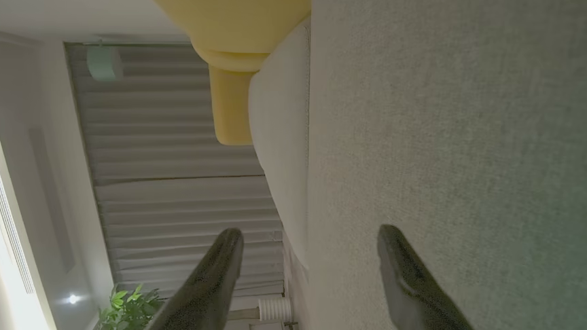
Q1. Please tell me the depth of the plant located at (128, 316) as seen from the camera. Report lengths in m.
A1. around 3.13 meters

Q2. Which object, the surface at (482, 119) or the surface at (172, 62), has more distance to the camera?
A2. the surface at (172, 62)

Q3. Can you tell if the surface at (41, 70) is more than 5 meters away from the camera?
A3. no

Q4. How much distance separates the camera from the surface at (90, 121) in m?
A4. around 3.59 meters

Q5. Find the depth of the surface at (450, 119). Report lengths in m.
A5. around 0.14 meters

